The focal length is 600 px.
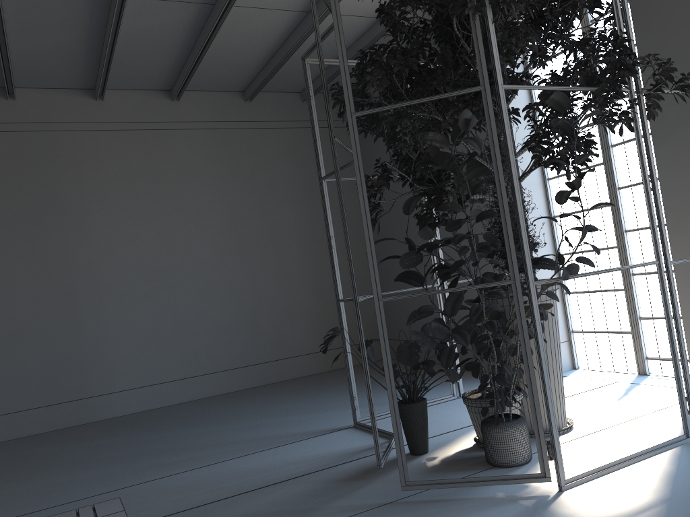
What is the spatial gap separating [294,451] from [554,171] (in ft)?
13.2

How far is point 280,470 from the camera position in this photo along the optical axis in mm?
4366

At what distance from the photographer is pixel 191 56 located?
7.25m

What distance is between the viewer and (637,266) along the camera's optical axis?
3.69 m

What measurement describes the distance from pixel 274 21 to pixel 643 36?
12.6ft

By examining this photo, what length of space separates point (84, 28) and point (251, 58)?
6.84 ft

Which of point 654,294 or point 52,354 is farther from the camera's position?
point 52,354

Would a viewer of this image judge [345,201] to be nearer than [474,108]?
No

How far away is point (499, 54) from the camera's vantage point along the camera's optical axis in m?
3.43

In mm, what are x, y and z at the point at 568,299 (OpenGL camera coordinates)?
(2435, -444, -6515)

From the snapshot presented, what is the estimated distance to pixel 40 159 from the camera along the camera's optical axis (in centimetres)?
760

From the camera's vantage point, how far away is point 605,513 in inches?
114

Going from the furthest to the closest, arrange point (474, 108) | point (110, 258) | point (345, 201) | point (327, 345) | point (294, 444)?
point (345, 201), point (110, 258), point (294, 444), point (327, 345), point (474, 108)

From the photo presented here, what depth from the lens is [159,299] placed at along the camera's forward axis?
318 inches

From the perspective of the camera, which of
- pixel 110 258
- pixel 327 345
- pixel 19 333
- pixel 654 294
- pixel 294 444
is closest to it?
pixel 327 345

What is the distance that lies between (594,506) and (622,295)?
3.38 meters

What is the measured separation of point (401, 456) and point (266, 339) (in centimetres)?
543

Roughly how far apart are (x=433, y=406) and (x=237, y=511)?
256 centimetres

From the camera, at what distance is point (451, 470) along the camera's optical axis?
151 inches

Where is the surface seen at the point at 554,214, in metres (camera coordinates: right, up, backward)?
(2.30, 0.48, -6.56)

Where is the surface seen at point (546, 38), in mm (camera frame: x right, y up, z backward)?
(1423, 1556, -4213)

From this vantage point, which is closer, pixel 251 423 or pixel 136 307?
pixel 251 423

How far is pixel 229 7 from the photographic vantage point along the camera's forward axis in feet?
19.7
